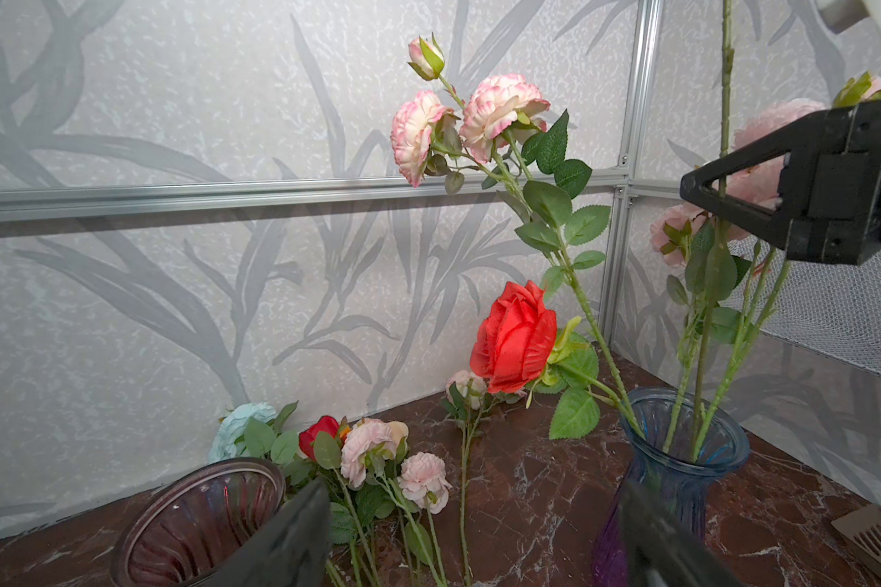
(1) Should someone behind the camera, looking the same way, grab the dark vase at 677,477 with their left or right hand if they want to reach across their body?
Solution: left
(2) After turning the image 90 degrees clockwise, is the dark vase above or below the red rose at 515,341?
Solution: below
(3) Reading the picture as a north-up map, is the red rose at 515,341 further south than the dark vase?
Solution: no
